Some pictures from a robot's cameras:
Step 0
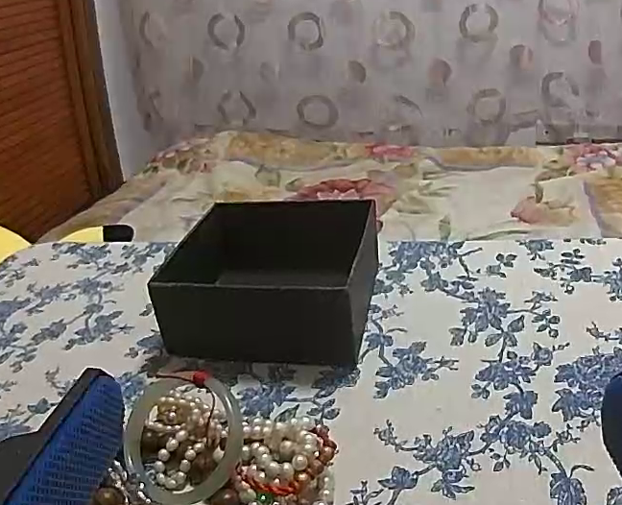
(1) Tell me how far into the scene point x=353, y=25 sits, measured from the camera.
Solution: Approx. 210 cm.
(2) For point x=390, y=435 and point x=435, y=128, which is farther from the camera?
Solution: Point x=435, y=128.
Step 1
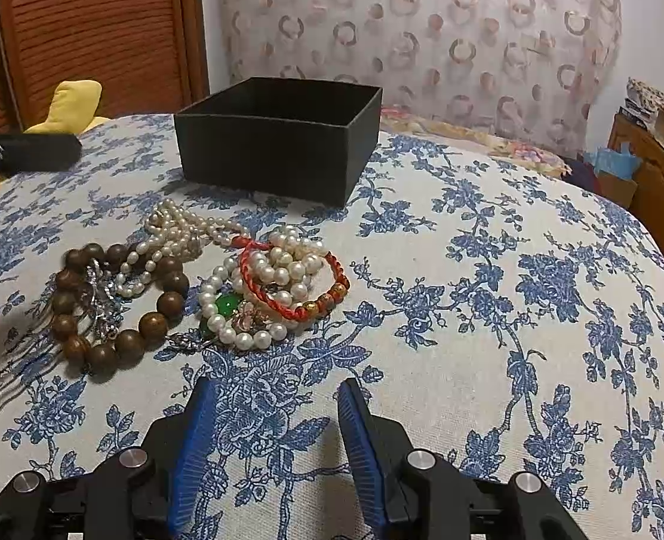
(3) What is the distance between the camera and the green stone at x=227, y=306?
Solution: Approx. 16 cm.
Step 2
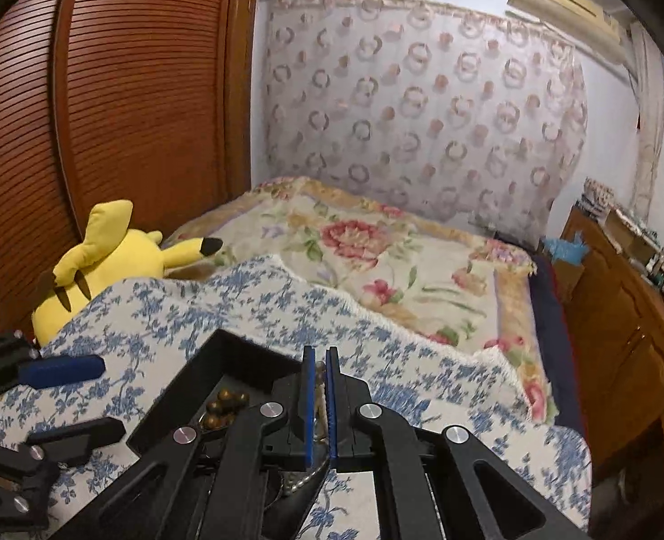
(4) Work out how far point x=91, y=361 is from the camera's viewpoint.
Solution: Approx. 11 cm.
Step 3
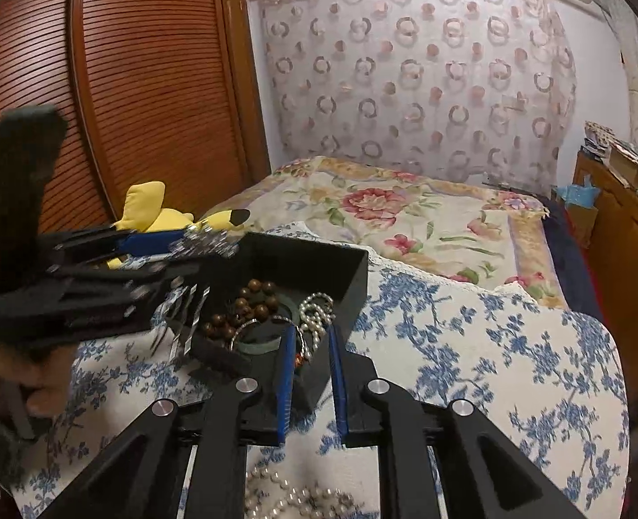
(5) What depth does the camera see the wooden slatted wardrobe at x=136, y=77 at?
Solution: Approx. 63 cm.
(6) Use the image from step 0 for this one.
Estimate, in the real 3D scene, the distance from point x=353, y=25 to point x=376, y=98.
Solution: Approx. 30 cm.
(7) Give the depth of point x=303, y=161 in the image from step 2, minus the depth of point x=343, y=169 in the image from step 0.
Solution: 54 cm.
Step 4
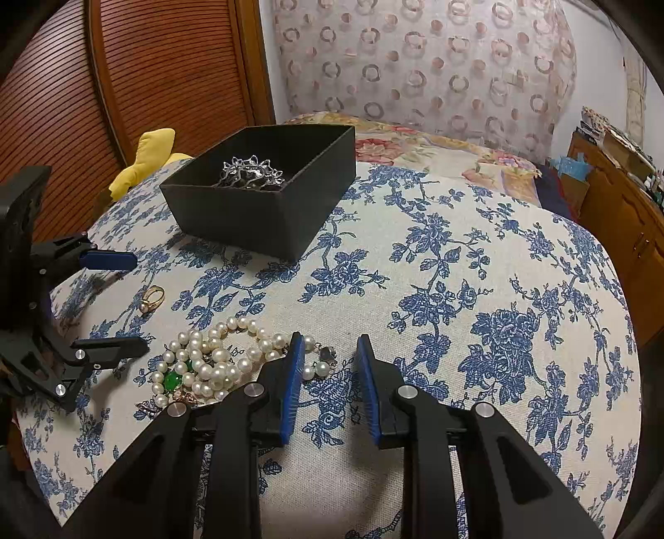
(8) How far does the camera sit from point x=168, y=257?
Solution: Approx. 19 cm.
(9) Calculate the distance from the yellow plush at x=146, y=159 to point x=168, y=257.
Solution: Approx. 53 cm.
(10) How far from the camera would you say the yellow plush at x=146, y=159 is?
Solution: Approx. 48 cm.
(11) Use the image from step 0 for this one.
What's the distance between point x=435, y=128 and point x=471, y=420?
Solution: Approx. 203 cm.
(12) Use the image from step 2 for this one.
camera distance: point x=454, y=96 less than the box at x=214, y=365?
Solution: No.
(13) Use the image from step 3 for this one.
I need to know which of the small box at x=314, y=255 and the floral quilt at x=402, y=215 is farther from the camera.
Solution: The floral quilt.
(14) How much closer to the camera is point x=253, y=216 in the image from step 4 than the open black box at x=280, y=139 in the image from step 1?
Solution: 7 cm.
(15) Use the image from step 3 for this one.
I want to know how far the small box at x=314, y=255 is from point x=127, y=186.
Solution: Approx. 85 cm.
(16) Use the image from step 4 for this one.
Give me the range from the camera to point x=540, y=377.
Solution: Approx. 10 cm.
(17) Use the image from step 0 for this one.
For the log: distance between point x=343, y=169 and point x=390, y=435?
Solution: Approx. 121 cm.
